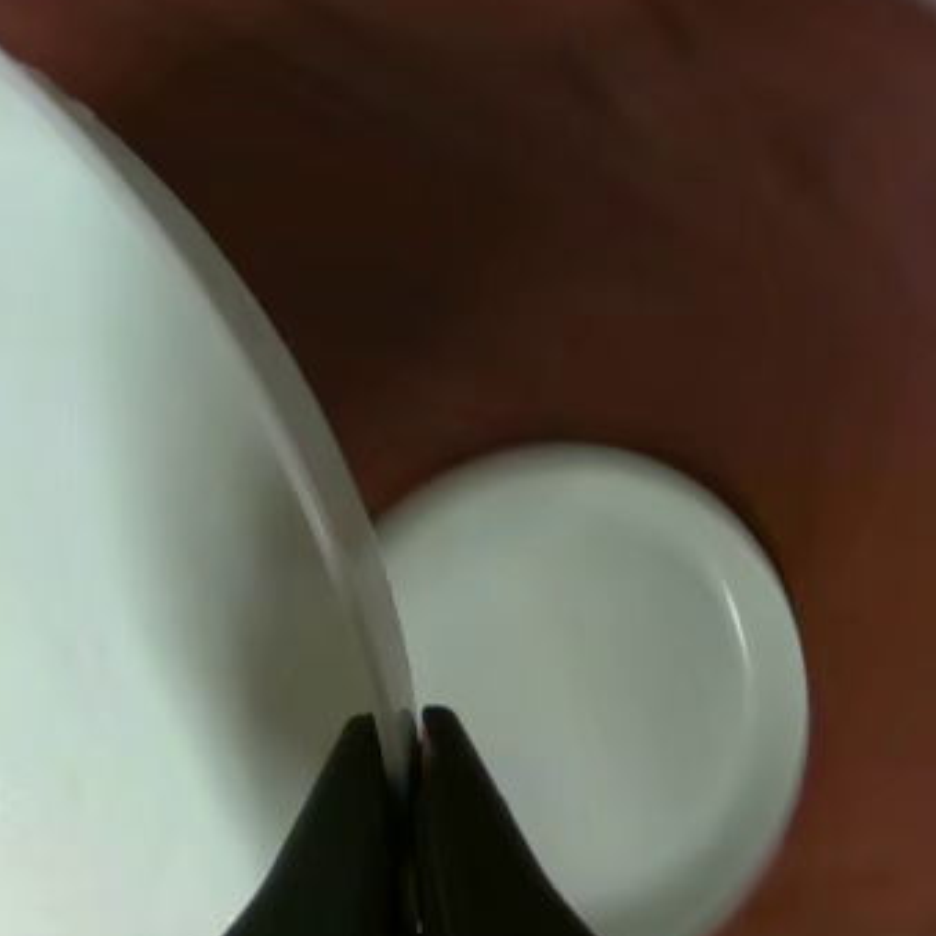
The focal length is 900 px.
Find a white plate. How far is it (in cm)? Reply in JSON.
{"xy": [586, 583], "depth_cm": 31.7}
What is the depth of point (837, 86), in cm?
33.5
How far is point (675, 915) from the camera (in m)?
0.32
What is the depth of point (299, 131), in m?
0.30
